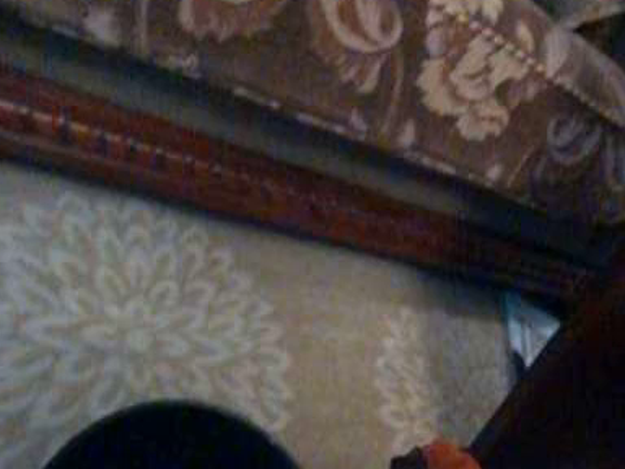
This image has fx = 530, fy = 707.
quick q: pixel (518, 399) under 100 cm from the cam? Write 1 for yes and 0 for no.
1

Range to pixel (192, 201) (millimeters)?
962 mm.

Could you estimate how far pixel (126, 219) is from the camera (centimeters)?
88.5 cm.

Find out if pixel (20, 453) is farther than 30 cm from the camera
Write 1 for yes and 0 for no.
1

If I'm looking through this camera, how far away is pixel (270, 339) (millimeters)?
865 mm.

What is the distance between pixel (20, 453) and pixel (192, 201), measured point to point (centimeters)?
42.5 cm.

